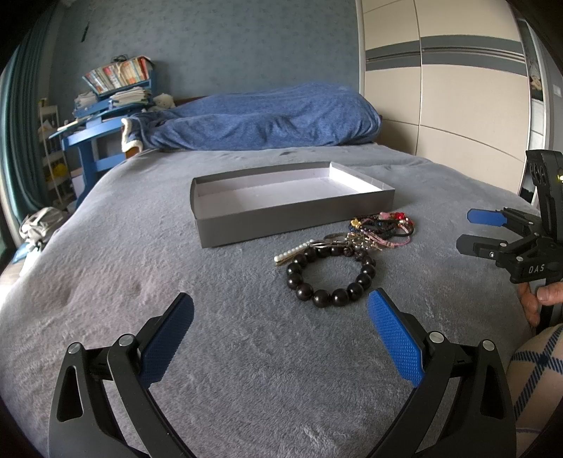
| sensor-to-surface at (244,313) distance | 0.156 meters |
| the surface at (212,303) depth estimate | 0.163 meters |
| the surface at (415,199) depth value | 0.367 meters |
| the surface at (212,303) distance from the surface at (434,221) | 0.333 meters |
| 3D dist the surface at (415,159) to the surface at (415,199) | 0.577 meters |
| the surface at (283,375)–the surface at (244,313) distance | 0.059 meters |
| more remote of the surface at (434,221) and the surface at (283,375) | The surface at (434,221) |
